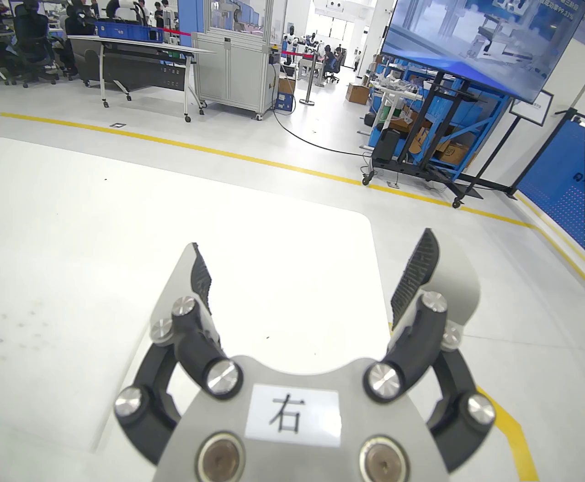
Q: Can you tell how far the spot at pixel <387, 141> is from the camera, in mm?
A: Approximately 2063 millimeters.
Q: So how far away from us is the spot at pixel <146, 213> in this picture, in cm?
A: I'd estimate 39.7 centimeters.
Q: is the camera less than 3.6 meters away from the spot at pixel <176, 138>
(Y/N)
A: Y
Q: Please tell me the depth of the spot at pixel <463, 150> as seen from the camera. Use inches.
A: It's 92.3 inches away.
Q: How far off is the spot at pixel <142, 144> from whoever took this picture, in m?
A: Estimated at 1.912 meters.
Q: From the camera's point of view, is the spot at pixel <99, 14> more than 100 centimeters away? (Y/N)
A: Y
